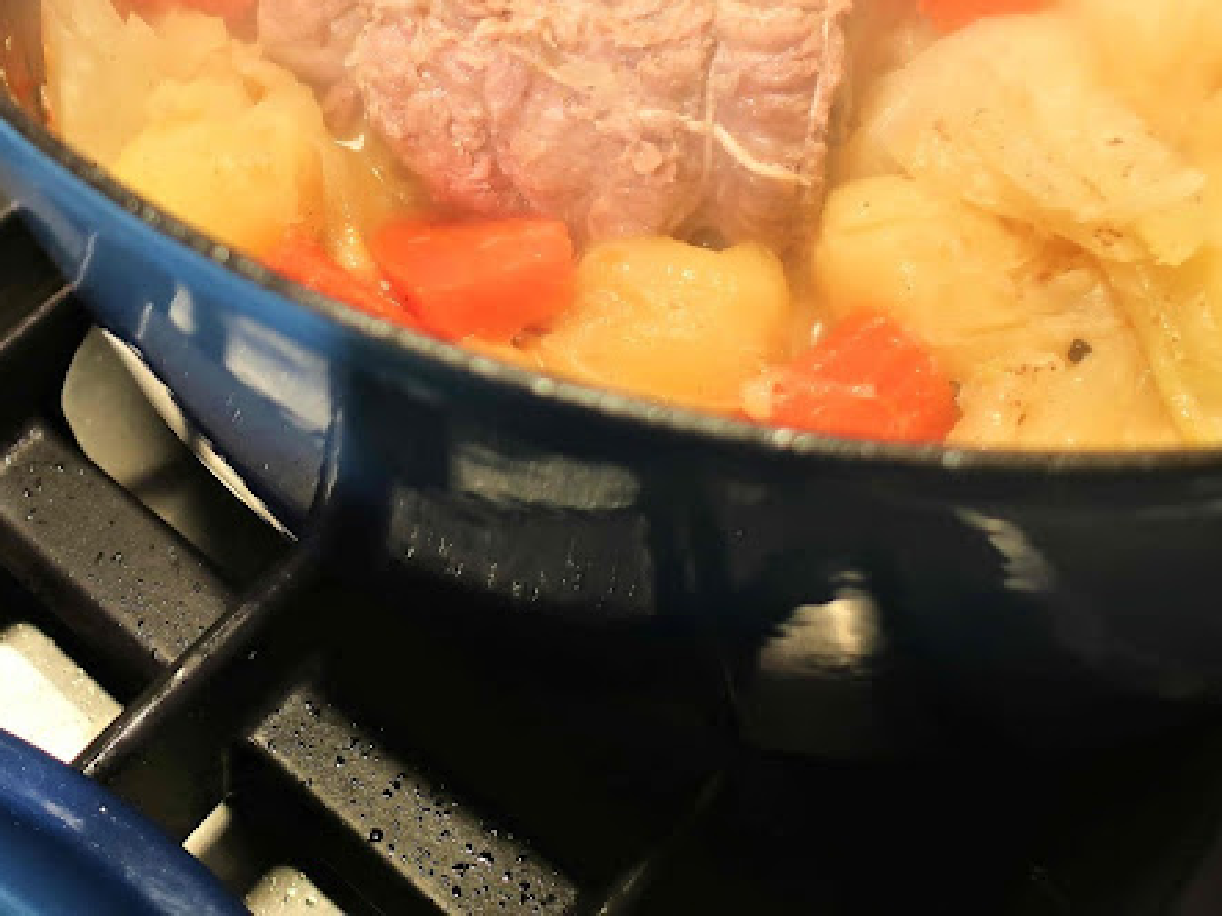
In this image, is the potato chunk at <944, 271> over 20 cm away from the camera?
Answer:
yes
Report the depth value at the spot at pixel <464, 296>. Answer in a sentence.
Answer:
The estimated depth of the spot at pixel <464, 296> from the camera is 42.1 cm.
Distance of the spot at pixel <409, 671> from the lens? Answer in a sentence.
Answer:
The spot at pixel <409, 671> is at a depth of 40.9 cm.
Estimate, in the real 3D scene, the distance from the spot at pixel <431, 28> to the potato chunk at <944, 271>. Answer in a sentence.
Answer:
From the spot at pixel <431, 28> to the potato chunk at <944, 271> it is 10.6 cm.
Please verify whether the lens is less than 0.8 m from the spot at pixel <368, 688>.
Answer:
yes
